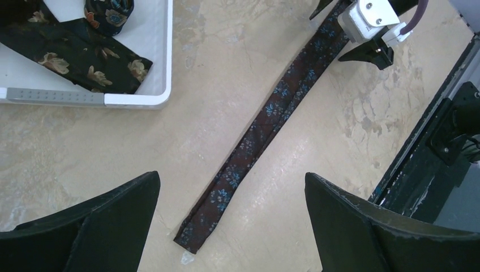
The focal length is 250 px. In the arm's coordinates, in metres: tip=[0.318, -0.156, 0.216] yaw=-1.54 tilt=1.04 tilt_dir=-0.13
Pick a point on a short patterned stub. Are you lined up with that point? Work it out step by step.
Short patterned stub: pixel (107, 12)
Where the gripper would land if lowered vertically: (199, 180)
Offset right in the image ≈ -0.124 m
Offset up in the image ≈ 0.197 m
Image right, in the arm's axes = (cos(yaw), sin(yaw)) = (cos(-1.54), sin(-1.54)) = (0.031, -1.000)
Image up, in the arm's axes = (-sin(yaw), cos(yaw)) = (1.000, 0.031)
Move = offset right × image right + offset up × image up = -0.124 × (0.031, -1.000) + 0.197 × (1.000, 0.031) = (0.193, 0.130) m
Target = tip + move = (0.318, -0.156) + (0.193, 0.130) = (0.511, -0.026) m
Length of the move = √(0.193² + 0.130²) = 0.233 m
Lined up (within 0.02 m)? 0.233 ≥ 0.02, so no
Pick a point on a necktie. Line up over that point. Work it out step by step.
Necktie: pixel (318, 53)
Where the gripper would land if lowered vertically: (199, 180)
Offset right in the image ≈ 0.197 m
Offset up in the image ≈ 0.218 m
Image right, in the arm's axes = (cos(yaw), sin(yaw)) = (cos(-1.54), sin(-1.54)) = (0.031, -1.000)
Image up, in the arm's axes = (-sin(yaw), cos(yaw)) = (1.000, 0.031)
Move = offset right × image right + offset up × image up = 0.197 × (0.031, -1.000) + 0.218 × (1.000, 0.031) = (0.224, -0.190) m
Target = tip + move = (0.318, -0.156) + (0.224, -0.190) = (0.542, -0.346) m
Length of the move = √(0.224² + (-0.190)²) = 0.294 m
Already lined up (within 0.02 m)? 0.294 ≥ 0.02, so no
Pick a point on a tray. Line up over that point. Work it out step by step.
Tray: pixel (145, 43)
Where the gripper would land if lowered vertically: (199, 180)
Offset right in the image ≈ -0.084 m
Offset up in the image ≈ 0.189 m
Image right, in the arm's axes = (cos(yaw), sin(yaw)) = (cos(-1.54), sin(-1.54)) = (0.031, -1.000)
Image up, in the arm's axes = (-sin(yaw), cos(yaw)) = (1.000, 0.031)
Move = offset right × image right + offset up × image up = -0.084 × (0.031, -1.000) + 0.189 × (1.000, 0.031) = (0.186, 0.090) m
Target = tip + move = (0.318, -0.156) + (0.186, 0.090) = (0.504, -0.066) m
Length of the move = √(0.186² + 0.090²) = 0.207 m
Already lined up (within 0.02 m)? 0.207 ≥ 0.02, so no
